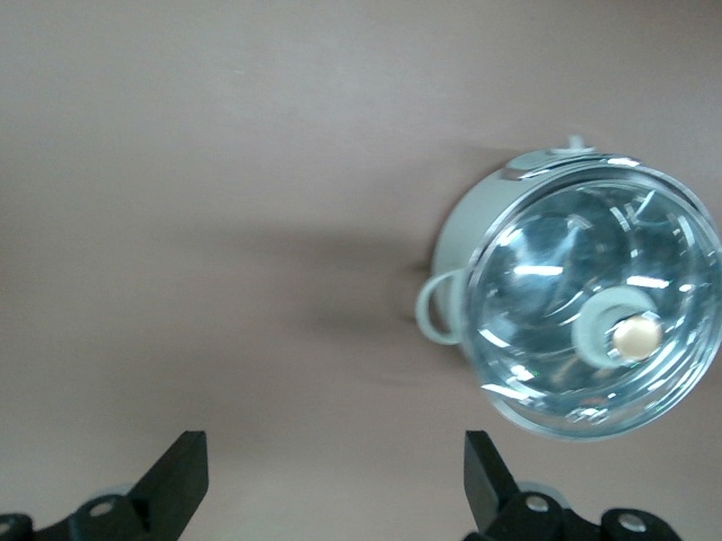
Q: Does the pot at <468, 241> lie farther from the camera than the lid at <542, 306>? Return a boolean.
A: False
